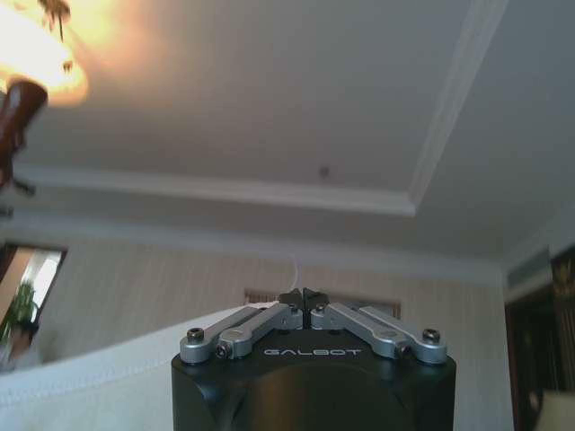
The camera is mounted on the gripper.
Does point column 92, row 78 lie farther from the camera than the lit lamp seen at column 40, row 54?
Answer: yes
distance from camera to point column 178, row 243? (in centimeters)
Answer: about 413.6 cm
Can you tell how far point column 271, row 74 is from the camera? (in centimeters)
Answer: about 190.4 cm
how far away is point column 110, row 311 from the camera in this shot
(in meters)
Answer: about 3.919 m
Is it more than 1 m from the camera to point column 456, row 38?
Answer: yes
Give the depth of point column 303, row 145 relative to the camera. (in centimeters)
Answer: about 244.3 cm
